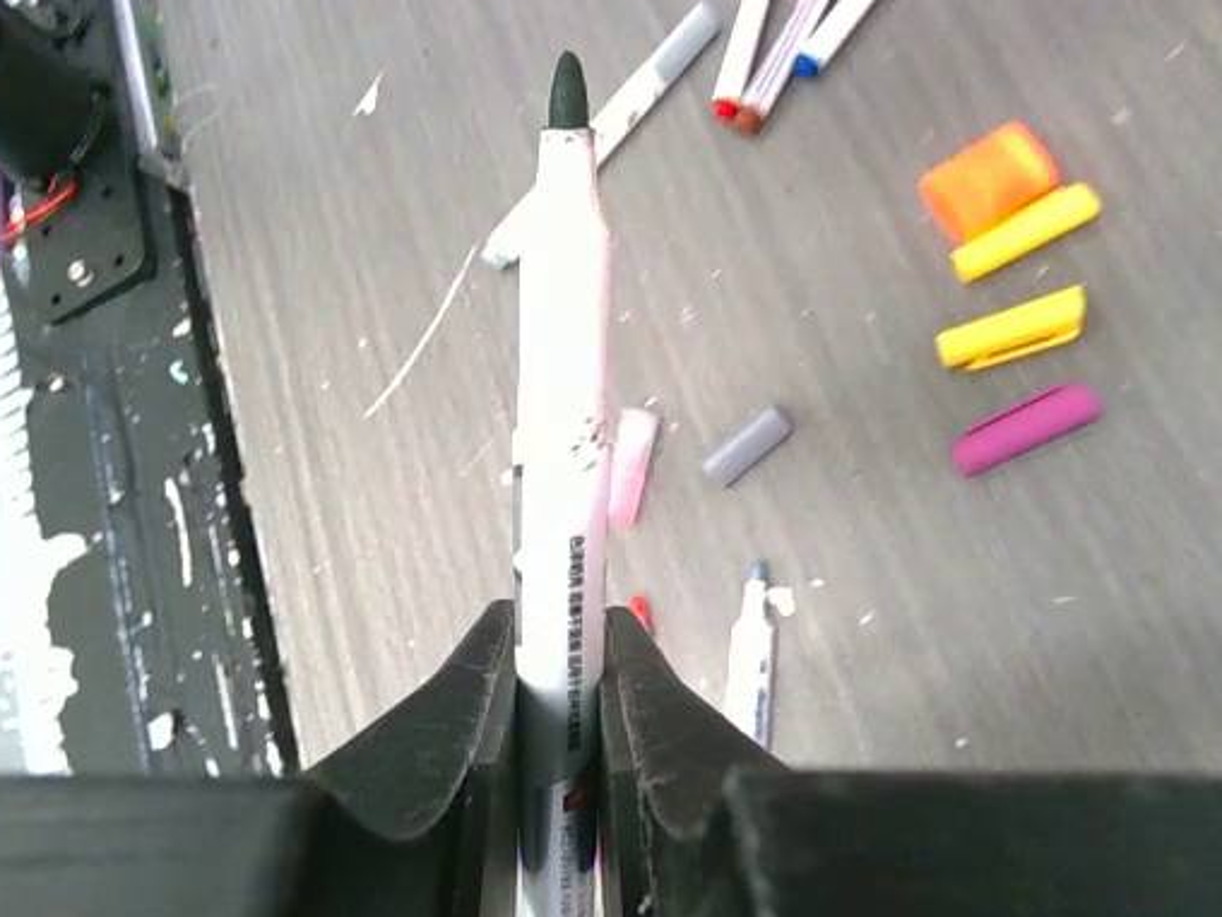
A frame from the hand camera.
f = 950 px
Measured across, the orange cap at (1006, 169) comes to 2.5 cm.
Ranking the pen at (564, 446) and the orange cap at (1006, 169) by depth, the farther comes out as the orange cap.
